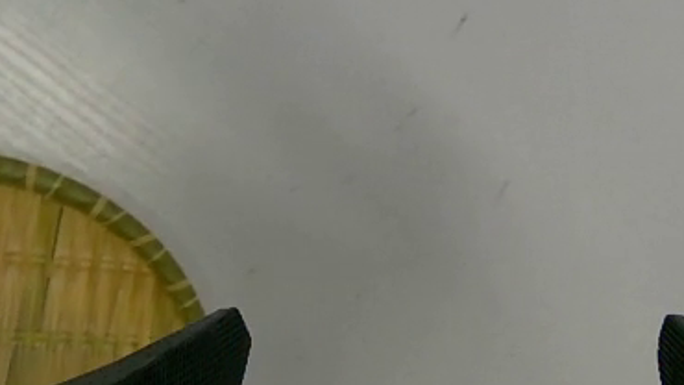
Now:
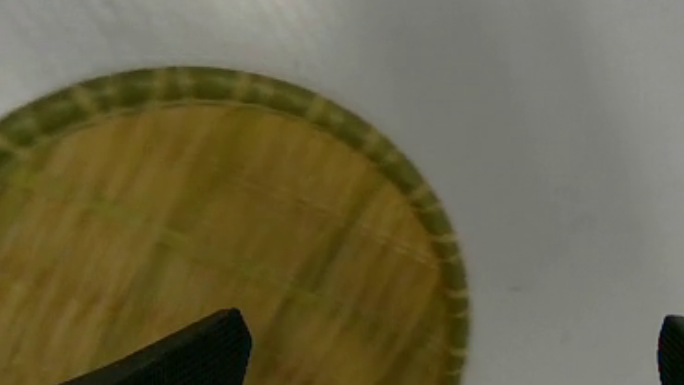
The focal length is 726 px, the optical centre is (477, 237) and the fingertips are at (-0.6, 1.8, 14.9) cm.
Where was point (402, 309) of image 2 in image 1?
[133, 317]
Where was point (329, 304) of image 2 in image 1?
[60, 337]
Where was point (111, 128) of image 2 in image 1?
out of view
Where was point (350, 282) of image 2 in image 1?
[72, 312]
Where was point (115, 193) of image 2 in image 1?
out of view
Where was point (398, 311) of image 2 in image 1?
[130, 321]
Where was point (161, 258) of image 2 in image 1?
out of view
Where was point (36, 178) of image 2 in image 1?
out of view
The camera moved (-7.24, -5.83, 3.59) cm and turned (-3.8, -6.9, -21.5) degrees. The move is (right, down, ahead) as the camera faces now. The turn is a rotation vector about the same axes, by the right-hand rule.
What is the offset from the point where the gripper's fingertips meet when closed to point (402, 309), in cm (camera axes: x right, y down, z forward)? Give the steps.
Match in image 1: (133, 317)
Lens distortion: small
Corrected for the turn = (133, 317) rotated by (3.8, 6.9, 21.5) degrees = (237, 158)
Parallax in x = 237 - 402 = -165 px
Pixels from centre = 237 - 477 = -240 px
Depth = (focal length * move right - pixels from centre * move ahead) / parallax = (726 * (-7.24) - (-240) * 3.59) / (-165) = (-5256.24 - (-861.6)) / (-165) = -4394.64 / (-165) = 26.6 cm
Right of the camera = (x - centre x) * depth / focal length = (402 - 477) * 26.6 / 726 = -2.7 cm
Down from the camera = (y - centre y) * depth / focal length = (309 - 237) * 26.6 / 726 = 2.6 cm
From the fingertips = (right, down, depth) - fingertips = (-2.7, 2.6, 26.6) - (-0.6, 1.8, 14.9) = (-2.1, 0.8, 11.7) cm
Would closing now pinch that exact spot? no
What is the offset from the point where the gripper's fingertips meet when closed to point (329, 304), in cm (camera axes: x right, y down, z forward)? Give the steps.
Match in image 1: (60, 337)
Lens distortion: small
Corrected for the turn = (60, 337) rotated by (3.8, 6.9, 21.5) degrees = (169, 151)
Parallax in x = 169 - 329 = -160 px
Pixels from centre = 169 - 477 = -308 px
Depth = (focal length * move right - pixels from centre * move ahead) / parallax = (726 * (-7.24) - (-308) * 3.59) / (-160) = (-5256.24 - (-1105.72)) / (-160) = -4150.52 / (-160) = 25.9 cm
Right of the camera = (x - centre x) * depth / focal length = (329 - 477) * 25.9 / 726 = -5.3 cm
Down from the camera = (y - centre y) * depth / focal length = (304 - 237) * 25.9 / 726 = 2.4 cm
From the fingertips = (right, down, depth) - fingertips = (-5.3, 2.4, 25.9) - (-0.6, 1.8, 14.9) = (-4.7, 0.6, 11.0) cm
Would closing now pinch that exact spot? no
